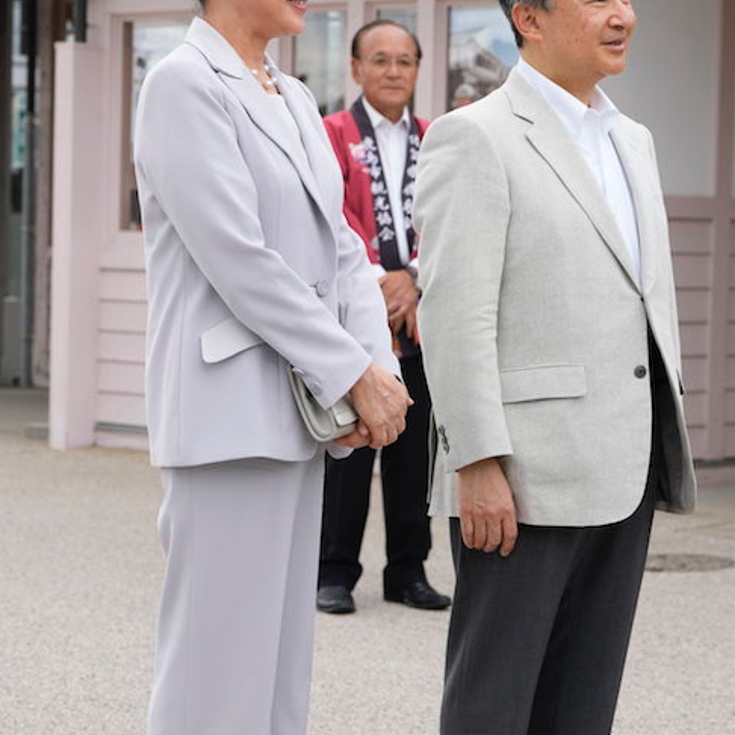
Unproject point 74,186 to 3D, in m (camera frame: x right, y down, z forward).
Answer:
(-1.68, -1.03, 12.47)

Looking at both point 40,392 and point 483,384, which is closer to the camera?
point 483,384

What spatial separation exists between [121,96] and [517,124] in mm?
8861

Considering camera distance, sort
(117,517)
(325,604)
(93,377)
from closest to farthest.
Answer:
(325,604)
(117,517)
(93,377)

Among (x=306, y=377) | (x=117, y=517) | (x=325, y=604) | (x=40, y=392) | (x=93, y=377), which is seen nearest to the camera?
(x=306, y=377)

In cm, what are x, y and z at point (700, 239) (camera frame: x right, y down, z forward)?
(169, -65, 1102)

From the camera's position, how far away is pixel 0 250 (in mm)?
17135

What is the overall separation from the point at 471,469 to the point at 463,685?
42 centimetres

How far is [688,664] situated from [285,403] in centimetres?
338

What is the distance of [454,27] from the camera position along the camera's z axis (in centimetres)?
1095

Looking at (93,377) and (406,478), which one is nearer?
(406,478)

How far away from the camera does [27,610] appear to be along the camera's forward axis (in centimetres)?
748

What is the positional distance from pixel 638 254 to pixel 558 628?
72 cm

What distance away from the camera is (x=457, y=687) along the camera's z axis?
396cm

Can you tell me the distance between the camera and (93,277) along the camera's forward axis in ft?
41.2

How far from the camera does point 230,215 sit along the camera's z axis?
348cm

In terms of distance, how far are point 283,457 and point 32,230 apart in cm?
1376

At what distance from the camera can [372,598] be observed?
7.76m

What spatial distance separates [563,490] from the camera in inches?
150

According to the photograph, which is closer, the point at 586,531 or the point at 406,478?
the point at 586,531

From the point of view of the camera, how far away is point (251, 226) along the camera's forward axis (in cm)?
350

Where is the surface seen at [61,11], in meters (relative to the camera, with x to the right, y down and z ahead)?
(-2.35, -2.73, 16.71)

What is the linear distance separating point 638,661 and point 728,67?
5060 mm
